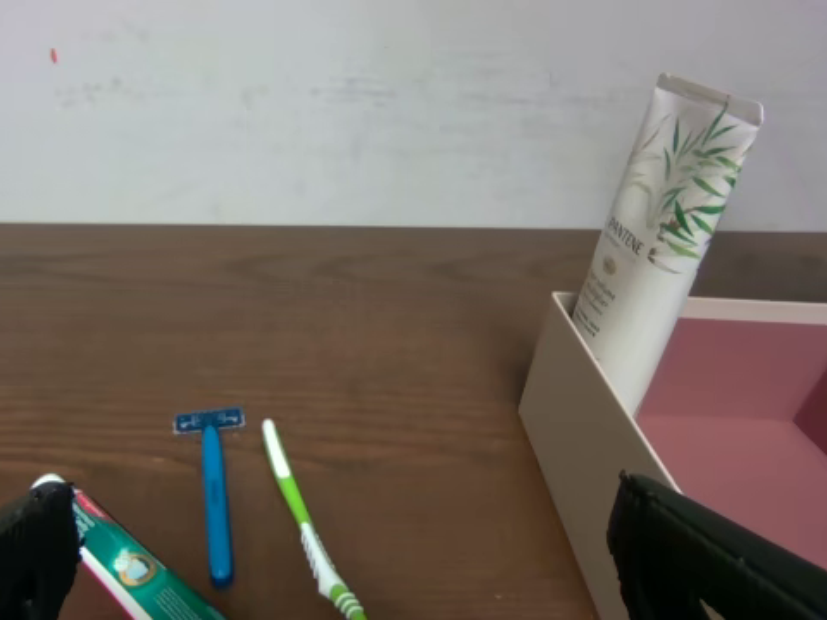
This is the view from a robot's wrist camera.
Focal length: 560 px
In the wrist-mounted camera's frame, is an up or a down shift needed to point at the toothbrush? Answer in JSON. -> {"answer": "down"}
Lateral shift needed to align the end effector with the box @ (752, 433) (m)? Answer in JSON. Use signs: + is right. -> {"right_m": 0.274}
